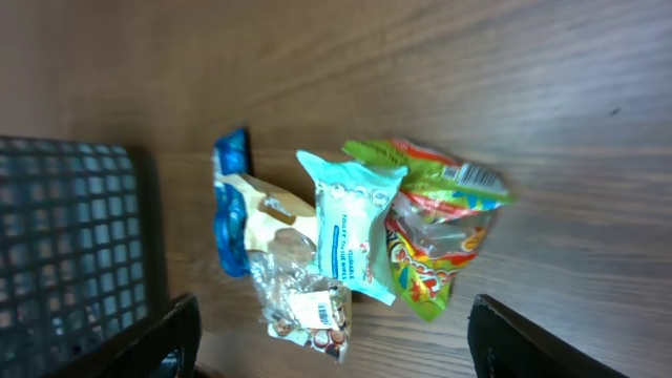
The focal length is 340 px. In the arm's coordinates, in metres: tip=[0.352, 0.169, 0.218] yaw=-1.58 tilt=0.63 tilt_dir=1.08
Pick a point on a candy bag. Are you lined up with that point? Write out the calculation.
Candy bag: at (452, 187)
Spot straight below the gripper: (472, 202)
Offset right in the picture ≈ -0.016 m
Offset up in the picture ≈ 0.010 m
Picture right, in the arm's axes = (cos(yaw), sin(yaw)) = (cos(-1.58), sin(-1.58)) = (-0.009, -1.000)
Picture up, in the arm's axes = (-sin(yaw), cos(yaw)) = (1.000, -0.009)
Move = offset right × picture right + offset up × picture up = -0.016 × (-0.009, -1.000) + 0.010 × (1.000, -0.009) = (0.010, 0.016) m
Goal = tip + move = (0.352, 0.169) + (0.010, 0.016) = (0.362, 0.185) m
Distance to move = √(0.010² + 0.016²) = 0.019 m
Lined up (within 0.02 m)? 0.019 < 0.02, so yes
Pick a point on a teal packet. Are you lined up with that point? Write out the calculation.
Teal packet: at (355, 189)
Spot straight below the gripper: (472, 202)
Offset right in the picture ≈ -0.072 m
Offset up in the picture ≈ 0.010 m
Picture right, in the arm's axes = (cos(yaw), sin(yaw)) = (cos(-1.58), sin(-1.58)) = (-0.009, -1.000)
Picture up, in the arm's axes = (-sin(yaw), cos(yaw)) = (1.000, -0.009)
Move = offset right × picture right + offset up × picture up = -0.072 × (-0.009, -1.000) + 0.010 × (1.000, -0.009) = (0.011, 0.072) m
Goal = tip + move = (0.352, 0.169) + (0.011, 0.072) = (0.363, 0.241) m
Distance to move = √(0.011² + 0.072²) = 0.073 m
Lined up (within 0.02 m)? 0.073 ≥ 0.02, so no
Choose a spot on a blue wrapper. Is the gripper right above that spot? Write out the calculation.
Blue wrapper: at (229, 151)
Spot straight below the gripper: (472, 202)
Offset right in the picture ≈ -0.286 m
Offset up in the picture ≈ 0.029 m
Picture right, in the arm's axes = (cos(yaw), sin(yaw)) = (cos(-1.58), sin(-1.58)) = (-0.009, -1.000)
Picture up, in the arm's axes = (-sin(yaw), cos(yaw)) = (1.000, -0.009)
Move = offset right × picture right + offset up × picture up = -0.286 × (-0.009, -1.000) + 0.029 × (1.000, -0.009) = (0.032, 0.286) m
Goal = tip + move = (0.352, 0.169) + (0.032, 0.286) = (0.384, 0.455) m
Distance to move = √(0.032² + 0.286²) = 0.288 m
Lined up (within 0.02 m)? 0.288 ≥ 0.02, so no
